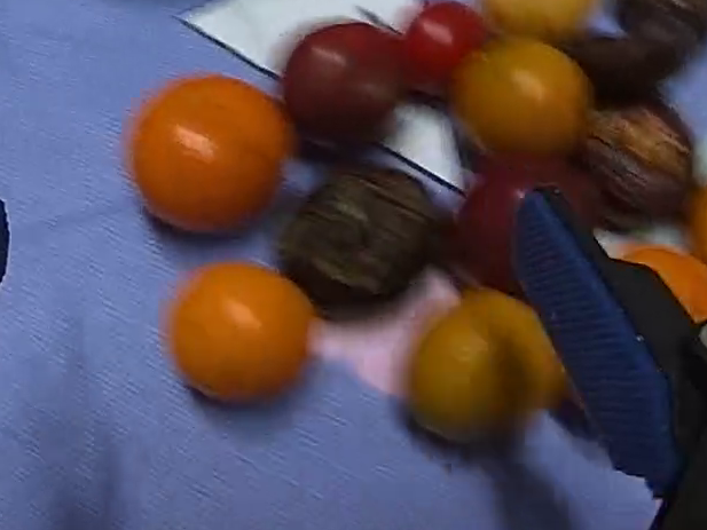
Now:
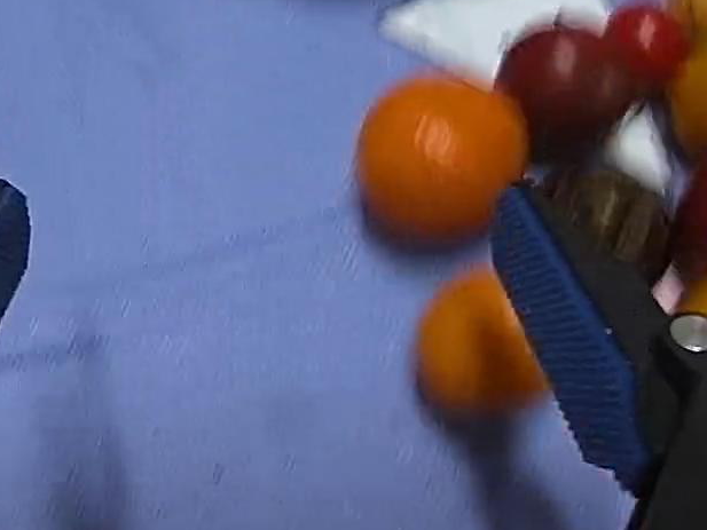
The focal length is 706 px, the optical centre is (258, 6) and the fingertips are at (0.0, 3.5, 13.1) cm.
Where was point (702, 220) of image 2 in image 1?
[475, 226]
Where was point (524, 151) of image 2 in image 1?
[291, 149]
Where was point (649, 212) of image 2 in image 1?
[399, 216]
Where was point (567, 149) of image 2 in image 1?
[335, 148]
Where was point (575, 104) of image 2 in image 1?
[337, 104]
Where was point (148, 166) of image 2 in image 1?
out of view
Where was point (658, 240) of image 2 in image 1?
[414, 244]
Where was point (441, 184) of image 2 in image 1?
[194, 178]
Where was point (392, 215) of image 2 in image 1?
[157, 204]
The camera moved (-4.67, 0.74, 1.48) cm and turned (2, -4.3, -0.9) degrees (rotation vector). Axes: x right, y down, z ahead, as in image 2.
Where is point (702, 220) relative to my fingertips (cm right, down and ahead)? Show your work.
Same point in image 1: (475, 226)
Lens distortion: too large to triangulate
Depth ≈ 14.1 cm
Right of the camera ≈ 10.8 cm
Down from the camera ≈ 5.2 cm
Offset = (right, down, depth) - fingertips = (10.8, 5.2, 14.1) - (0.0, 3.5, 13.1) = (10.8, 1.7, 1.0) cm
Between the fingers? no
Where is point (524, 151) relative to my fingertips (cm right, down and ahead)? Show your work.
Same point in image 1: (291, 149)
Lens distortion: too large to triangulate
Depth ≈ 16.8 cm
Right of the camera ≈ 6.8 cm
Down from the camera ≈ 3.7 cm
Offset = (right, down, depth) - fingertips = (6.8, 3.7, 16.8) - (0.0, 3.5, 13.1) = (6.8, 0.2, 3.7) cm
Between the fingers? no
